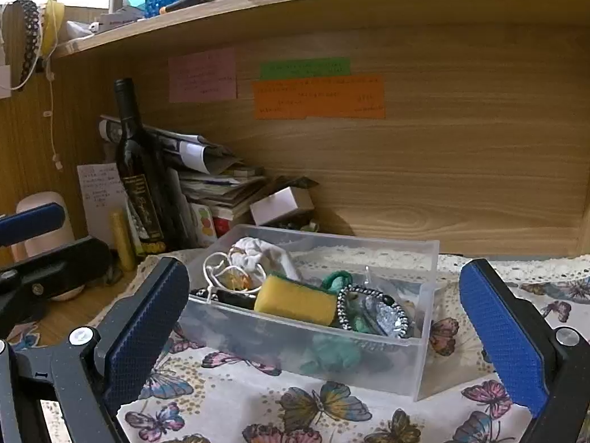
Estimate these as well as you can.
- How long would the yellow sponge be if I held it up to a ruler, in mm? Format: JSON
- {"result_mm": 66}
